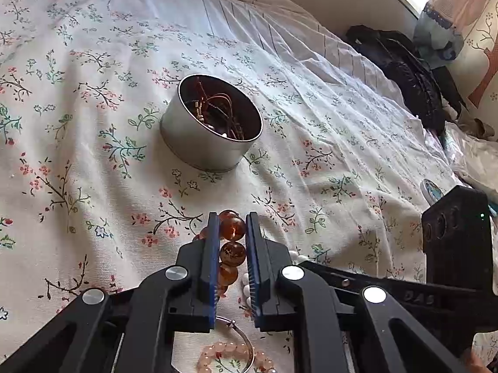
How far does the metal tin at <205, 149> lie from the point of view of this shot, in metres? 0.250 m
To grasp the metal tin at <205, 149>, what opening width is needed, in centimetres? 8.9 cm
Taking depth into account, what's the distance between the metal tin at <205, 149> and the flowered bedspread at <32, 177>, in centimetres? 15.6 cm
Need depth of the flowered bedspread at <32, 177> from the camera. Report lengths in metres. 0.171 m
